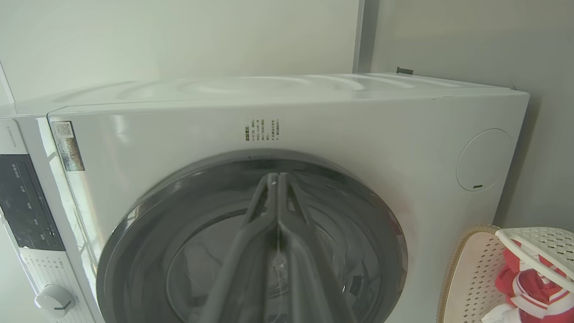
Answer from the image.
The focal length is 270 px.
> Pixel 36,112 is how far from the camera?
360 millimeters
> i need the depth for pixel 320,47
934 millimeters
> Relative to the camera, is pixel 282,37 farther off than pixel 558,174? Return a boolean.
True
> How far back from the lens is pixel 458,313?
474 millimeters
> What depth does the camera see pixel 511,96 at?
420 millimeters
